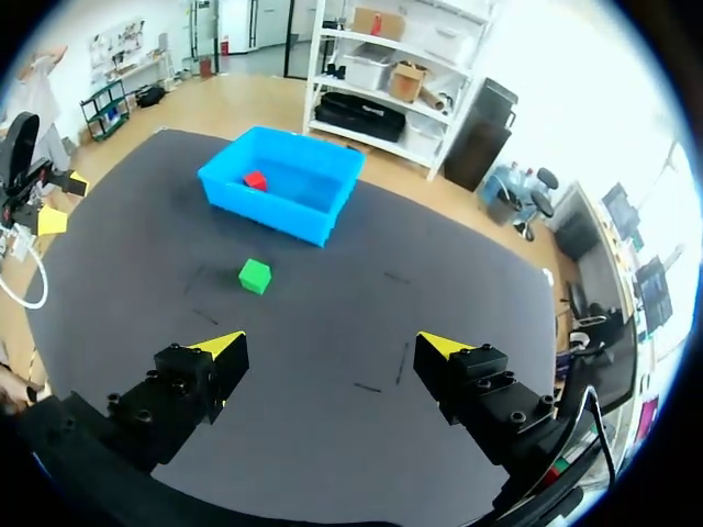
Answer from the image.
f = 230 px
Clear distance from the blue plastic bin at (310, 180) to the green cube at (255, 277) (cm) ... 6.5 centimetres
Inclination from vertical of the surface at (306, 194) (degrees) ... 89°
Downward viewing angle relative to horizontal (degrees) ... 57°
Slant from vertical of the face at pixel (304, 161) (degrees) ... 7°
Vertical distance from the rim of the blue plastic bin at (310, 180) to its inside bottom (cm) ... 6.9 centimetres
